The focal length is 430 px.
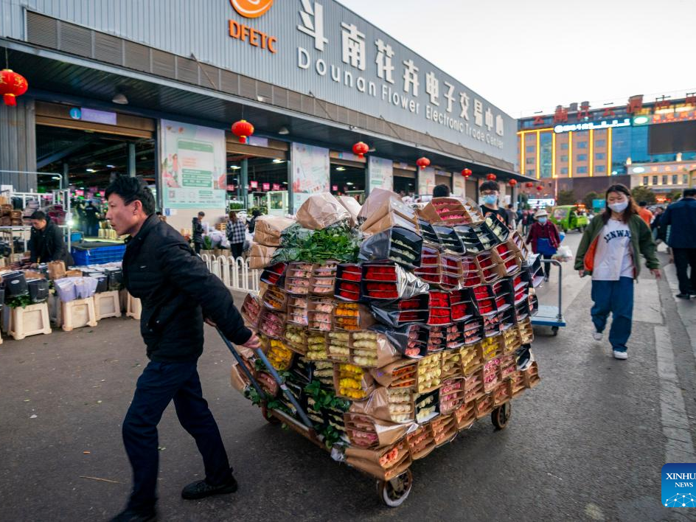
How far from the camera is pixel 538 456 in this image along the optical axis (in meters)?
3.12

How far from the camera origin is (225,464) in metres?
2.69

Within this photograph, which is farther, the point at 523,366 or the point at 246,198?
the point at 246,198

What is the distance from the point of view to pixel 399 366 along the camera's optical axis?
2.51m

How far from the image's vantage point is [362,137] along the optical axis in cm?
1688

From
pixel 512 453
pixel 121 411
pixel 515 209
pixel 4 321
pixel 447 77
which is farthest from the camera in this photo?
pixel 515 209

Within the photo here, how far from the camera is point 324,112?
14429 mm

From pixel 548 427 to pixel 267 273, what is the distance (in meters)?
2.57

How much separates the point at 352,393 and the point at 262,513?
0.85 meters

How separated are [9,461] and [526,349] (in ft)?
13.3

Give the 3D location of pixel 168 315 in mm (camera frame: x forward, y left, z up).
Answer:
(2442, 1015, -306)

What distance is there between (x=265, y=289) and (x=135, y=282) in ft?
3.27

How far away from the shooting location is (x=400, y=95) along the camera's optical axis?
20.5m

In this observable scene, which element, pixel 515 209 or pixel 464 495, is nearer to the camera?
pixel 464 495

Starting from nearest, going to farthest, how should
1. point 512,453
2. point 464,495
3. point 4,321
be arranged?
1. point 464,495
2. point 512,453
3. point 4,321

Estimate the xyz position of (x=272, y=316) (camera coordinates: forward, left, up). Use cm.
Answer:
(320, 56, -41)

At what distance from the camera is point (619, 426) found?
3.53m

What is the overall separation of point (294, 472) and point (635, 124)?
38.3 meters

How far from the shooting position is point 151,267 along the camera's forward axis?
2.43m

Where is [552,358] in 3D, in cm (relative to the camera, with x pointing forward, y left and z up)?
(523, -245, -117)

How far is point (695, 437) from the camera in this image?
3.36 metres

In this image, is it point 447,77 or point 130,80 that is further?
point 447,77

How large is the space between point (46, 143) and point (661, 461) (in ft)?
64.7
